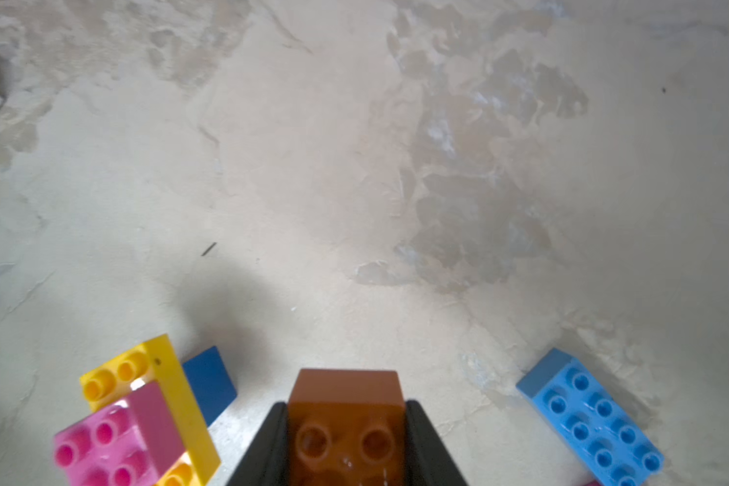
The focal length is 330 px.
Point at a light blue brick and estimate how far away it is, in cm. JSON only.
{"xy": [563, 390], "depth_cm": 17.2}
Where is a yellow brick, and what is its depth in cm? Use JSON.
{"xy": [149, 363], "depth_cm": 14.4}
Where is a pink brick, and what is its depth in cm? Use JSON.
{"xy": [116, 451], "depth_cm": 12.7}
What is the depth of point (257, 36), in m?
0.216
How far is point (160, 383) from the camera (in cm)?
14.4
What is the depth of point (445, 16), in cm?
21.2
